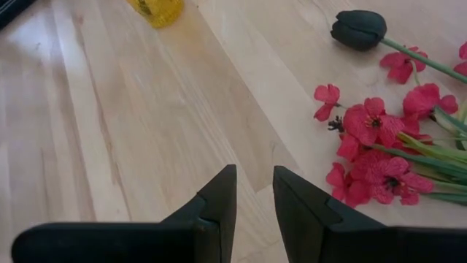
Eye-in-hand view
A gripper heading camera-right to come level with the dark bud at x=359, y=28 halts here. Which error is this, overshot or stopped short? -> Stopped short.
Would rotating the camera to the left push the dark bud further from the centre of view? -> Yes.
